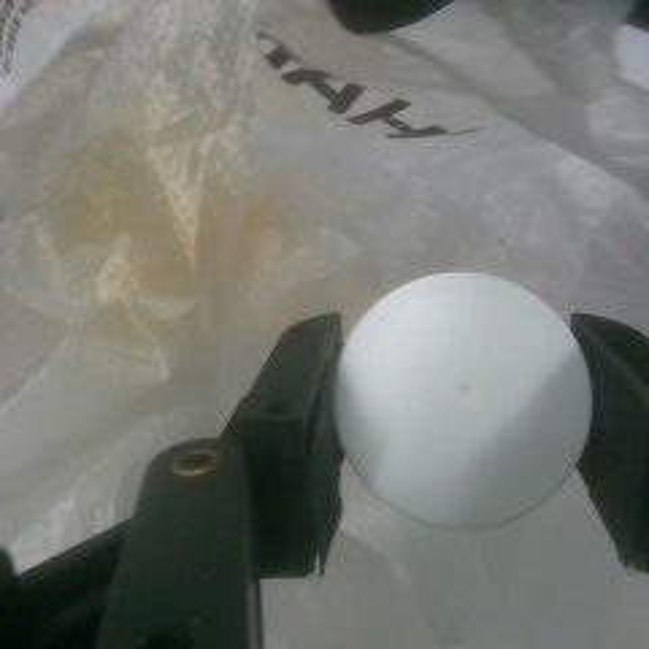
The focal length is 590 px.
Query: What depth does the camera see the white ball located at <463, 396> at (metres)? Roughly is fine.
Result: That's 0.08m.
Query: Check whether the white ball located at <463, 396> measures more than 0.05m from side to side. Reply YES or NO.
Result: NO.
